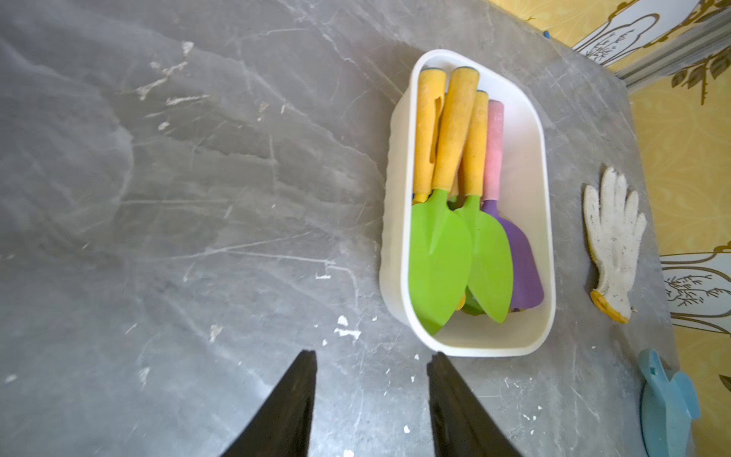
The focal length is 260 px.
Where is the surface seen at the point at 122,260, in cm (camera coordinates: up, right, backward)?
(-2.4, -16.3, -17.0)

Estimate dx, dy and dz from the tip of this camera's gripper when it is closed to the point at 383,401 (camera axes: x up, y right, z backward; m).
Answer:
(-0.096, 0.014, -0.127)

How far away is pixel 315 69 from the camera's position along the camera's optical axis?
251 millimetres

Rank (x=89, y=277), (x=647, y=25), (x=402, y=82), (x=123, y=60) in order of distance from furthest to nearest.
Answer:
(x=647, y=25) → (x=402, y=82) → (x=123, y=60) → (x=89, y=277)

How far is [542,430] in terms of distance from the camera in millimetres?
286

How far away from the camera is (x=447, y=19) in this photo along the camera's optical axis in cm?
34.4

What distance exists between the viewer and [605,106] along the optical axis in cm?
47.9

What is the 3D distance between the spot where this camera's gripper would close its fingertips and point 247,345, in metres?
0.135

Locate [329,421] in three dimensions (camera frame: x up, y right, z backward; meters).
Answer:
(-0.149, -0.029, -0.203)

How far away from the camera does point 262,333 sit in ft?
0.640

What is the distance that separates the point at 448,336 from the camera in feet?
0.663

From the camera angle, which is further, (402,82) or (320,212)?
(402,82)

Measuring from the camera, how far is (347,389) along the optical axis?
0.696 ft

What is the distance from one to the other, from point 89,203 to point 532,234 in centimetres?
36.2

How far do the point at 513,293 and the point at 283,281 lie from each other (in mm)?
206

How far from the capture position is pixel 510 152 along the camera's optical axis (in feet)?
0.967

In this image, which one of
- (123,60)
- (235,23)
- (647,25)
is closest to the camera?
(123,60)

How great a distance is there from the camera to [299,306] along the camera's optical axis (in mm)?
209

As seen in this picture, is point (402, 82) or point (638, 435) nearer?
point (402, 82)

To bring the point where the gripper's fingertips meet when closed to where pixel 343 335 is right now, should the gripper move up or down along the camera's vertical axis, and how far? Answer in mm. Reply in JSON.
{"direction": "down", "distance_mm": 41}

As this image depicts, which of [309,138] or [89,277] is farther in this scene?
[309,138]

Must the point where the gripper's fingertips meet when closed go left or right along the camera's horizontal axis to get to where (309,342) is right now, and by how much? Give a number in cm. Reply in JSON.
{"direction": "left", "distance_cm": 4.7}

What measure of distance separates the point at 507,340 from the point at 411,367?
8.7 cm

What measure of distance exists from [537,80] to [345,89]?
0.336 metres

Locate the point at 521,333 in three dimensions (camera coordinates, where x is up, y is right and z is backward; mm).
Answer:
(-91, 135, -223)

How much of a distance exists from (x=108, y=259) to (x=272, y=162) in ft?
0.411

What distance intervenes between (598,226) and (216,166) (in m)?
0.508
